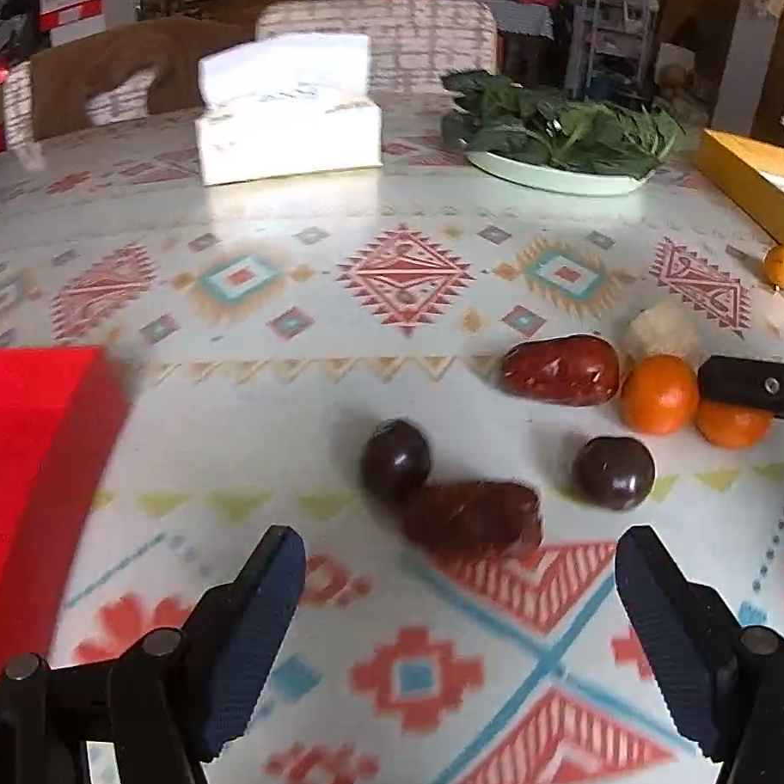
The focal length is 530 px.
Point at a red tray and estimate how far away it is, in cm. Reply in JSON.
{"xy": [7, 439], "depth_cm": 17.0}
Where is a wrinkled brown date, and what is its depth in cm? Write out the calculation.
Location: (575, 370)
Edges: (501, 370), (619, 370)
Size in the image = 619 - 501 = 118 px
Actual size ≈ 4.7 cm
Depth = focal length · actual size / size in the image = 530 · 4.7 / 118 = 21.1 cm
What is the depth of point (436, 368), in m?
0.23
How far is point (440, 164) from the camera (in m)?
0.41
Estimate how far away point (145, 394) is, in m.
0.20
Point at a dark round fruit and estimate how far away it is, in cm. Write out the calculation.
Location: (614, 471)
Edges: (614, 437), (614, 510)
Size in the image = 510 - 437 = 73 px
Actual size ≈ 2.5 cm
Depth = focal length · actual size / size in the image = 530 · 2.5 / 73 = 18.2 cm
